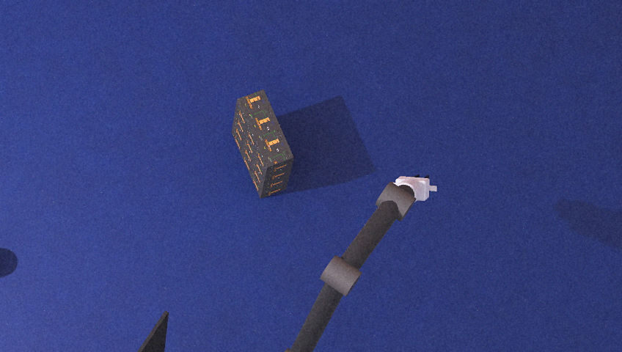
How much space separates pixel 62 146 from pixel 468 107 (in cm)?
90.4

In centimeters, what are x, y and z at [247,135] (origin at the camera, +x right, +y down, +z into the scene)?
(-13.5, -8.7, 470.4)

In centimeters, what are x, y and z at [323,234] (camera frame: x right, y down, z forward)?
(2.6, 12.7, 480.4)

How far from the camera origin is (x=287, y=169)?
4698 millimetres

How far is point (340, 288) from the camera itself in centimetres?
419.8

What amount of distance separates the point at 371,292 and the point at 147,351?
66.1 centimetres

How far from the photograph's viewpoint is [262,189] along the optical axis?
4761 millimetres

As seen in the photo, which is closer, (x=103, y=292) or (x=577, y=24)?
(x=103, y=292)

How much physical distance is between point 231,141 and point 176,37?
274mm

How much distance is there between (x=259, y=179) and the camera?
475.3 centimetres

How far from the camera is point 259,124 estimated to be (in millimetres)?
4657

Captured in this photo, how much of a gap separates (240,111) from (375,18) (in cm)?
47.8

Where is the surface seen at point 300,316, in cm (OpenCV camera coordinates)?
(-2.3, 30.1, 473.7)

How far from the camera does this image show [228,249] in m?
4.772

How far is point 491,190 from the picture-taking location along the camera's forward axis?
4.874 meters

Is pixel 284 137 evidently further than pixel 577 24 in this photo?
No

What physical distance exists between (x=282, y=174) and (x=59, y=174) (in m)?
0.488

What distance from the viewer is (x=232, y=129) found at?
4834 mm

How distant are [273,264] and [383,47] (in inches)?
22.49

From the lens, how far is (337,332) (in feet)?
15.526
